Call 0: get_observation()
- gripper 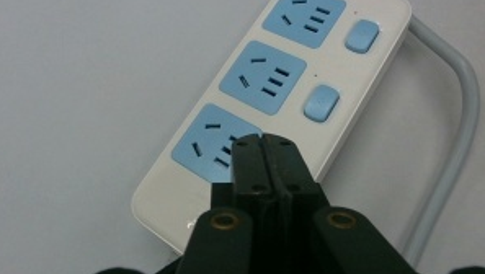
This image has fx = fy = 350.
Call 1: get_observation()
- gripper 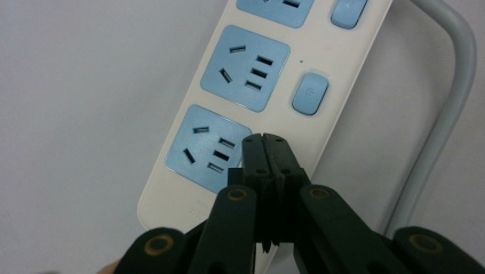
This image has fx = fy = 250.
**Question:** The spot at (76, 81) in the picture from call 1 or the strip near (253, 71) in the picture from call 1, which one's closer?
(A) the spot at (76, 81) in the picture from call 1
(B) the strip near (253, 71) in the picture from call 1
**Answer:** (B) the strip near (253, 71) in the picture from call 1

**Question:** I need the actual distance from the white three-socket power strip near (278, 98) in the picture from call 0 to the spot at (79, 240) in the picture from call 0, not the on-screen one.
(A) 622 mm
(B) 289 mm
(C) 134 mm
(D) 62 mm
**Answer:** (C) 134 mm

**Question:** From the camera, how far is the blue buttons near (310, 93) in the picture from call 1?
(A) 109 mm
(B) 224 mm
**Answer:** (A) 109 mm

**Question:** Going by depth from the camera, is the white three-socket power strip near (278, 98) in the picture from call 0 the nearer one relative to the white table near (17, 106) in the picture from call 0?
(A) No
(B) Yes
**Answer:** (B) Yes

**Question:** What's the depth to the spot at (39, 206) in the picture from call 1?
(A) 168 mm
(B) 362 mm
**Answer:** (A) 168 mm

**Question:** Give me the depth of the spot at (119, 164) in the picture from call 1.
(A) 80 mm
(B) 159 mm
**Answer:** (B) 159 mm

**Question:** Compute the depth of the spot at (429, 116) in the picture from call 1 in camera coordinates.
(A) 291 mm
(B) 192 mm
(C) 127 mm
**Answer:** (C) 127 mm

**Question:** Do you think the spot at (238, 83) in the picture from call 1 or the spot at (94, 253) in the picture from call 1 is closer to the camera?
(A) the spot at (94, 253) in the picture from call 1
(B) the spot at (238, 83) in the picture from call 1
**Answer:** (B) the spot at (238, 83) in the picture from call 1

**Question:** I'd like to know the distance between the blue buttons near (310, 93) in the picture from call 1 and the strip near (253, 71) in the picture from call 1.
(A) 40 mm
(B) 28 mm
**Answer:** (B) 28 mm

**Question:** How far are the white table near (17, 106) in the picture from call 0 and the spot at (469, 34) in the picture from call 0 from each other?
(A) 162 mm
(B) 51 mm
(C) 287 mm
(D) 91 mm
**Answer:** (C) 287 mm

